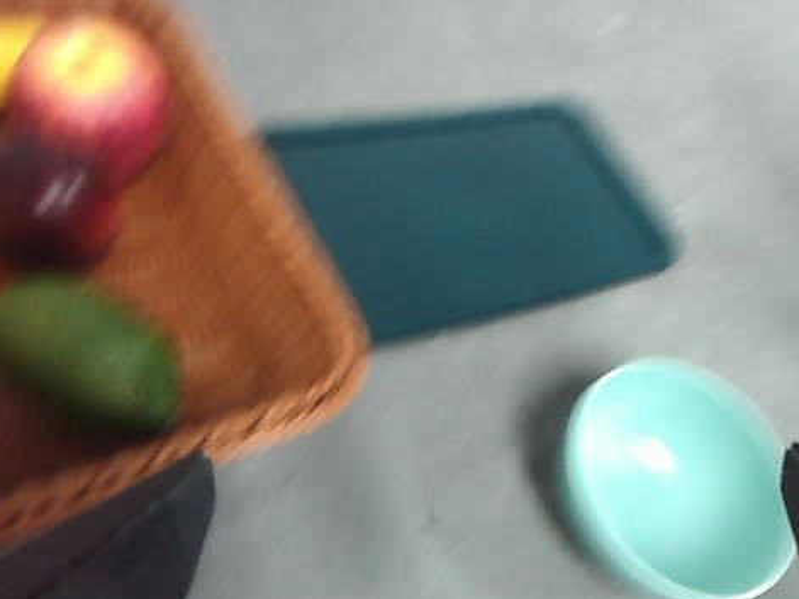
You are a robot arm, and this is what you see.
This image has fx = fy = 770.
camera image wise should i go up or down to be aiming at the red-orange apple at (90, 80)
Use a full sentence.
Answer:
From the wrist cam's viewpoint, getting the tool on the red-orange apple at (90, 80) means going up.
Is the tool tip left of the red-orange apple at (90, 80)? Answer yes or no.
Answer:
No.
depth of the red-orange apple at (90, 80)
Use a full sentence.
Answer:
From the viewpoint of this photo, the red-orange apple at (90, 80) is 35.6 centimetres away.
